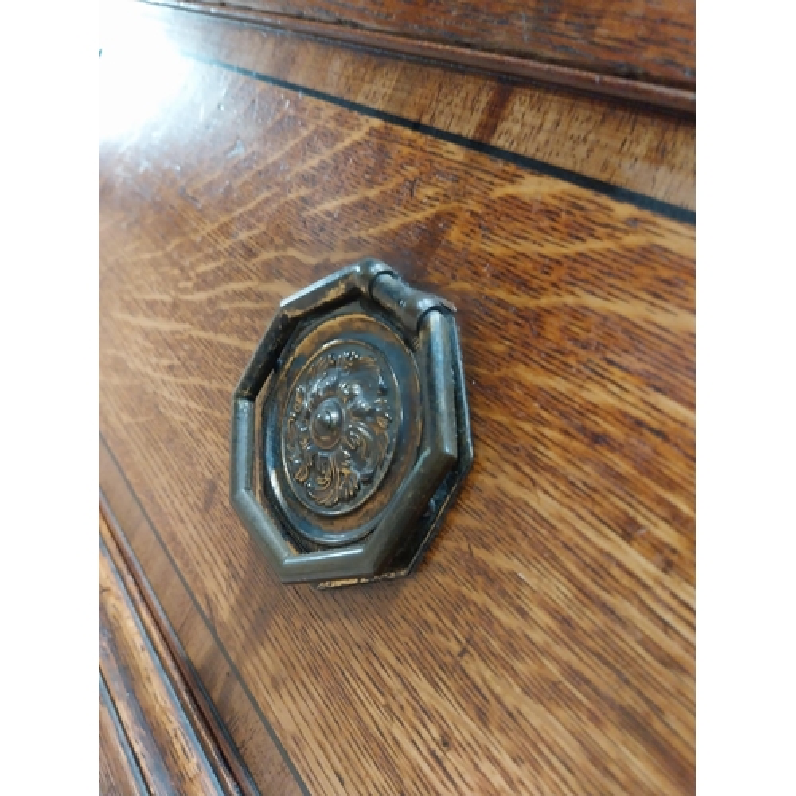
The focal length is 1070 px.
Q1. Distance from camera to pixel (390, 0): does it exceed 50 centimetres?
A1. no

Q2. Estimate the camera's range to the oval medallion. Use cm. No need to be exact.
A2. 21

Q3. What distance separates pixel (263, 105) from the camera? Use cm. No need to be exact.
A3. 26

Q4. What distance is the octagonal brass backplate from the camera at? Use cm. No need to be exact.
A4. 21

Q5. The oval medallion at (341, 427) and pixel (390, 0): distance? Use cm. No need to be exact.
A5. 9

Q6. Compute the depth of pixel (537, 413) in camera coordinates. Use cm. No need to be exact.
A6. 19

